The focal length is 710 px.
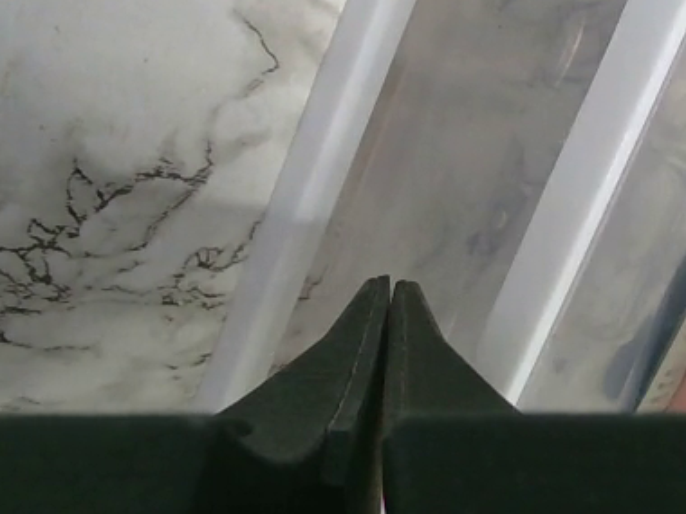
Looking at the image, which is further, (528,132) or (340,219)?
(528,132)

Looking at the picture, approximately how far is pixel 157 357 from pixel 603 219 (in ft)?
0.348

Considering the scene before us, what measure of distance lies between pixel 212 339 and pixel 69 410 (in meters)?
0.035

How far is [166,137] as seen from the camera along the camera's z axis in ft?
0.480

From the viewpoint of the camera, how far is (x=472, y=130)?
219 mm

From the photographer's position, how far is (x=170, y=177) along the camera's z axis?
0.151 m

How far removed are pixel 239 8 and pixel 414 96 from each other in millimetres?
64

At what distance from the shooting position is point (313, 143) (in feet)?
0.551

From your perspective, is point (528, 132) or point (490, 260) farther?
point (490, 260)

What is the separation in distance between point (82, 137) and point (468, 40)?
0.112 meters

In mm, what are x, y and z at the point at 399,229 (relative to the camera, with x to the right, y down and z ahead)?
(18, -8, 216)

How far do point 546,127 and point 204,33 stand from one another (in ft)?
0.489

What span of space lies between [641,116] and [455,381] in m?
0.063

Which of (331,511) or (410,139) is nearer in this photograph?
(331,511)

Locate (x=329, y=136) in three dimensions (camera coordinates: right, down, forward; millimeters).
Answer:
(-3, -29, 167)

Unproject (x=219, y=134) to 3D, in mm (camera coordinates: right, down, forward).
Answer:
(-26, -27, 155)

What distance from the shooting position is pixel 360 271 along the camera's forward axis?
0.212 metres

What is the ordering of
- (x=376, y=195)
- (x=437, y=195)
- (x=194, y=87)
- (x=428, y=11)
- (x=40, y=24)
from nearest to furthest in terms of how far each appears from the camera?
(x=40, y=24) → (x=194, y=87) → (x=428, y=11) → (x=376, y=195) → (x=437, y=195)

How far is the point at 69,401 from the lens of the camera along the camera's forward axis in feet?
0.528

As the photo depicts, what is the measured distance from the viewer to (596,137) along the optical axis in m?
0.122

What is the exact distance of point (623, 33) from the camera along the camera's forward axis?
0.390 ft

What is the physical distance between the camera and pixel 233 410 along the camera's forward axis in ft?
0.281

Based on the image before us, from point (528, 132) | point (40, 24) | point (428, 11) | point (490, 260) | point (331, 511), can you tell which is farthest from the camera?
point (490, 260)
